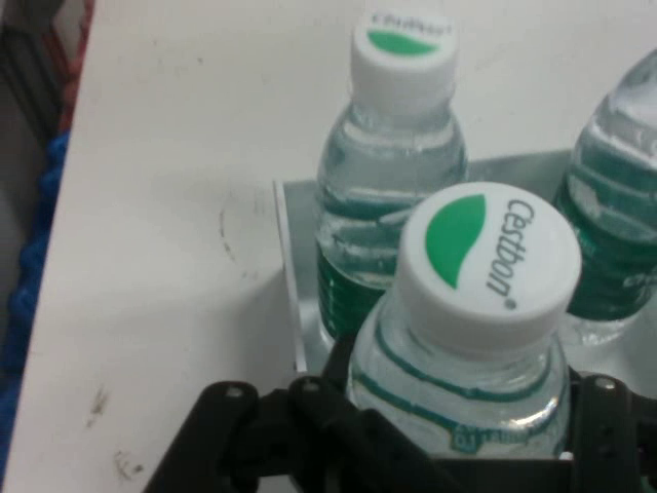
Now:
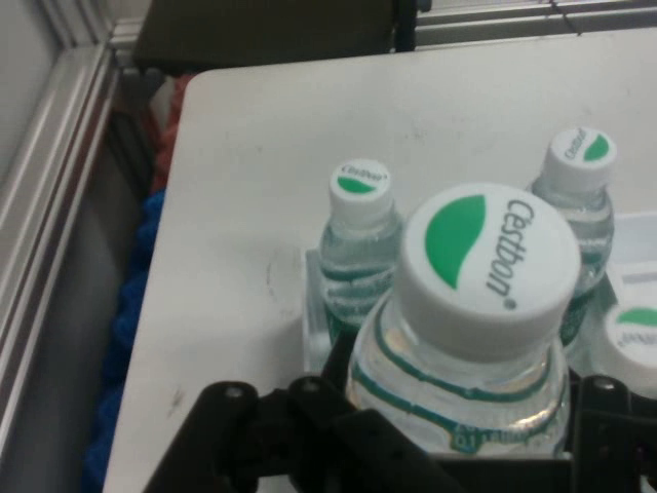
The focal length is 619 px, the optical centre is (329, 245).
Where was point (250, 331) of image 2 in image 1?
[201, 300]
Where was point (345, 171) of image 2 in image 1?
[379, 21]
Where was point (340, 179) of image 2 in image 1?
[372, 34]
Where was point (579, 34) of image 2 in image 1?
out of view
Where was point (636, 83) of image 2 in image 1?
out of view
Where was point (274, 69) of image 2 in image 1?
out of view
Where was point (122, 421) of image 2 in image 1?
[17, 437]
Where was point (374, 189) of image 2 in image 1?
[433, 49]
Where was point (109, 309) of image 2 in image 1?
[9, 279]
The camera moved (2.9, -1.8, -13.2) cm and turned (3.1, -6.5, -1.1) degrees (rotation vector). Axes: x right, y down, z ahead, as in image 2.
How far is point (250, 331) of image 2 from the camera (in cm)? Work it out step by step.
Same point in image 1: (201, 300)
Lens distortion: small
Corrected for the turn = (201, 300) rotated by (-3.1, 6.5, 1.1) degrees = (271, 331)
Disparity in x = 271 - 250 = 21 px
Pixels from centre = 271 - 329 = -58 px
Depth = (focal length × move right - pixels from centre × move ahead) / disparity = (619 × 2.9 - (-58) × (-13.2)) / 21 = (1795.1 - 765.6) / 21 = 1029.5 / 21 = 49.0 cm
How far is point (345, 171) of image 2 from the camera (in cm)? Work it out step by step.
Same point in image 1: (379, 21)
Lens distortion: small
Corrected for the turn = (379, 21) rotated by (-3.1, 6.5, 1.1) degrees = (453, 57)
Disparity in y = 57 - 171 = -114 px
Pixels from centre = 57 - 245 = -188 px
Depth = (focal length × move down - pixels from centre × move ahead) / disparity = (619 × (-1.8) - (-188) × (-13.2)) / (-114) = (-1114.2 - 2481.6) / (-114) = -3595.8 / (-114) = 31.5 cm
